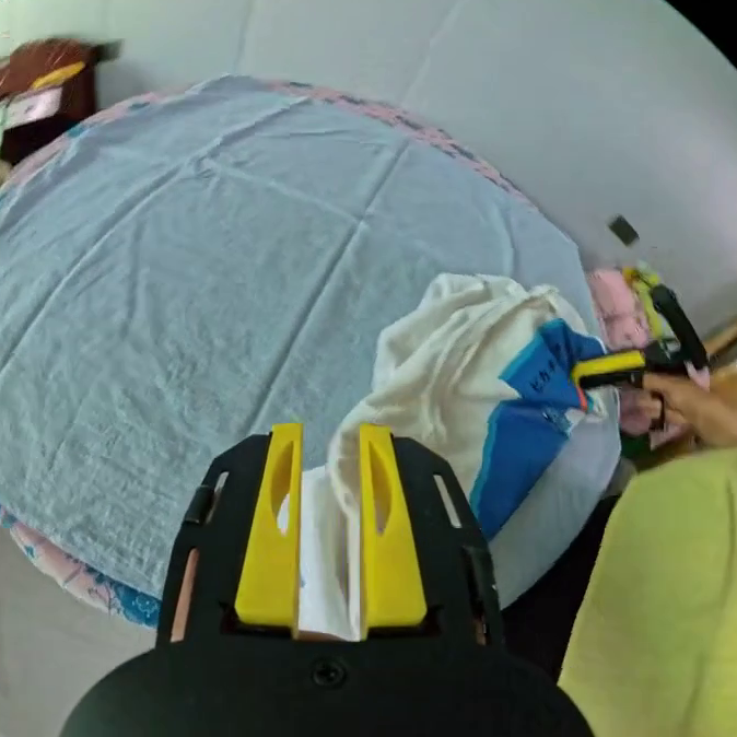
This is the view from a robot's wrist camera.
distance camera to the spot at (445, 646): 0.043 m
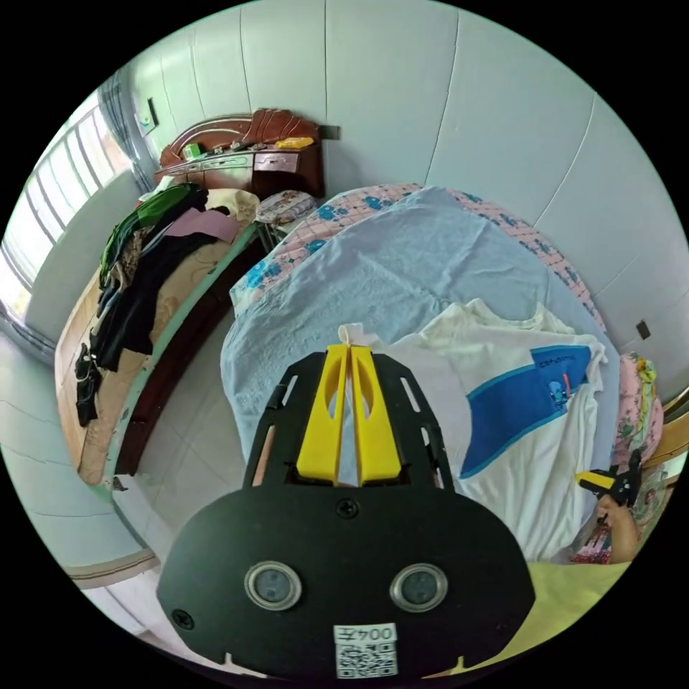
distance camera to the spot at (304, 204): 1.013 m
